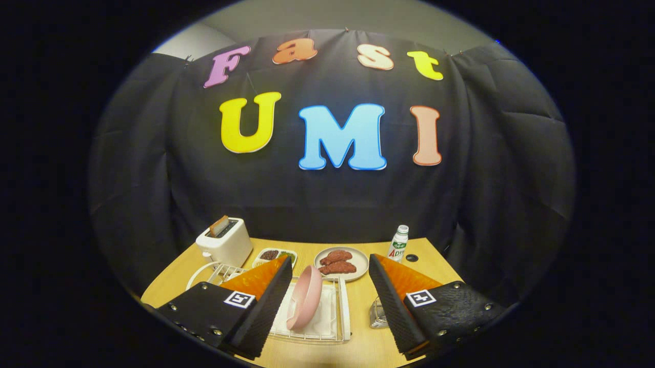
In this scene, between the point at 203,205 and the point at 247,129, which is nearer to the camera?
the point at 247,129

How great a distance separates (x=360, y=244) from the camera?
2.255 feet

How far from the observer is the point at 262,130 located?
24.23 inches

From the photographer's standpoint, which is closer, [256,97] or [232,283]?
[232,283]

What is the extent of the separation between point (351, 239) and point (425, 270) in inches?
14.26

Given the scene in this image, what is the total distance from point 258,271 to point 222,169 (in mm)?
698

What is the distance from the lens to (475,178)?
23.34 inches

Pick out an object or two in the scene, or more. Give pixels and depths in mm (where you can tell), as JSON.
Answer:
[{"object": "dish rack", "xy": [344, 312], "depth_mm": 227}, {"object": "pink plate", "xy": [305, 303]}]

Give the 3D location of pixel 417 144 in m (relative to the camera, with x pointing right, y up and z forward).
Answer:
(0.367, 0.192, 0.604)

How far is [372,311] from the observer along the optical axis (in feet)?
0.940

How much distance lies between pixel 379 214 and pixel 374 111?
0.482 meters

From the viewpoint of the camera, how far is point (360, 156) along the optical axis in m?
0.621

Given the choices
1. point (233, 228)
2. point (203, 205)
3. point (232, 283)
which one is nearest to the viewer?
point (232, 283)

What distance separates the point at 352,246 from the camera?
2.211ft

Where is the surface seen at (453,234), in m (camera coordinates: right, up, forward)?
(0.729, -0.328, 0.731)

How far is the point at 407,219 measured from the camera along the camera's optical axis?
2.243ft

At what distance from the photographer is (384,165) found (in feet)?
2.045

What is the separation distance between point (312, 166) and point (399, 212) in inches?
16.99
